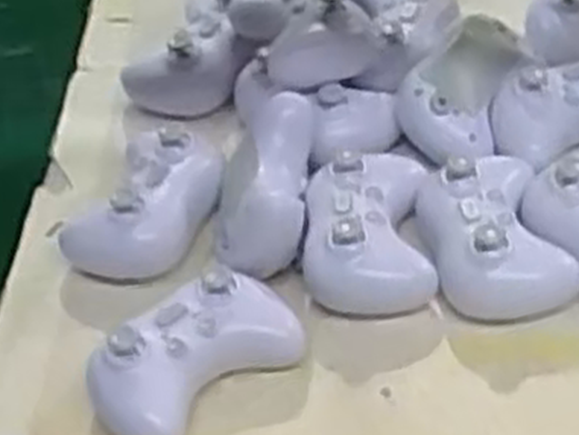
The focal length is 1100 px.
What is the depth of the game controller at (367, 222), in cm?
62.3
